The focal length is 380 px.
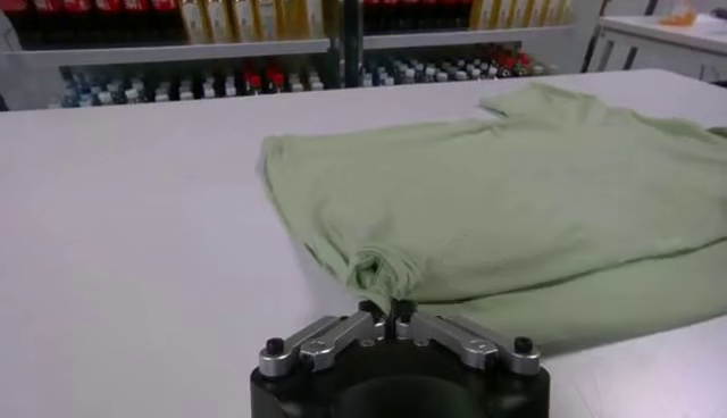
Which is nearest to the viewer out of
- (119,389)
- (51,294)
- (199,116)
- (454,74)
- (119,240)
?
(119,389)

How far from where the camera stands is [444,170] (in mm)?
397

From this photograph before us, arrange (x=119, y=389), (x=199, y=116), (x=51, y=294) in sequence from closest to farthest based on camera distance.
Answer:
1. (x=119, y=389)
2. (x=51, y=294)
3. (x=199, y=116)

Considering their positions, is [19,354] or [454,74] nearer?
[19,354]

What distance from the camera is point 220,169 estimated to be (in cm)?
40.7

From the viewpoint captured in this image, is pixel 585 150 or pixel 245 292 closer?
pixel 245 292

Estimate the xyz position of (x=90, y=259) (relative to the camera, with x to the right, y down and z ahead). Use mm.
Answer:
(-217, 35, 294)

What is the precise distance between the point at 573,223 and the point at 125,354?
13.91 inches

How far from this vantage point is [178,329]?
0.246 m

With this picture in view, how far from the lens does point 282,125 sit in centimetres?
50.4

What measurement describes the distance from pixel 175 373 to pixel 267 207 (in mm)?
170

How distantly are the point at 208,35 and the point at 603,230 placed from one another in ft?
3.933

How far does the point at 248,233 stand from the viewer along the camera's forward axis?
0.326 m

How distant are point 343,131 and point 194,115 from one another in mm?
212

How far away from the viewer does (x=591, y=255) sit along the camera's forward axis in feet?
0.962

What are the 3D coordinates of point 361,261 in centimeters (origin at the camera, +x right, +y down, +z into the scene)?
(-0.1, 3.2, 25.6)

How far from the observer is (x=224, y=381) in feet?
0.719

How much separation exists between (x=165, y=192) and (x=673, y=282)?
17.56 inches

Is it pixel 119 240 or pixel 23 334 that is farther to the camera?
pixel 119 240

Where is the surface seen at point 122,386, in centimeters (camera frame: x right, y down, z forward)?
(-14.0, 9.9, 21.4)

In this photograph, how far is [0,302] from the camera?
10.19 inches

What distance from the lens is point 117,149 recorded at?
437 millimetres

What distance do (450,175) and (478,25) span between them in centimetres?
121.4
